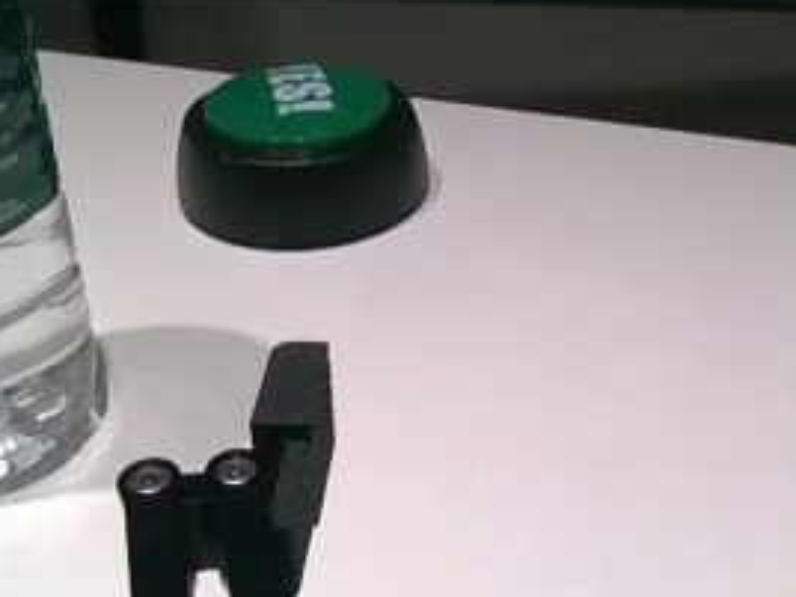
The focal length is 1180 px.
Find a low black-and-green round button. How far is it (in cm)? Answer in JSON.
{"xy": [298, 155], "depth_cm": 37.1}
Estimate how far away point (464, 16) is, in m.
0.969
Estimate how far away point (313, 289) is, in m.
0.363
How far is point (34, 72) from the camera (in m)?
0.250
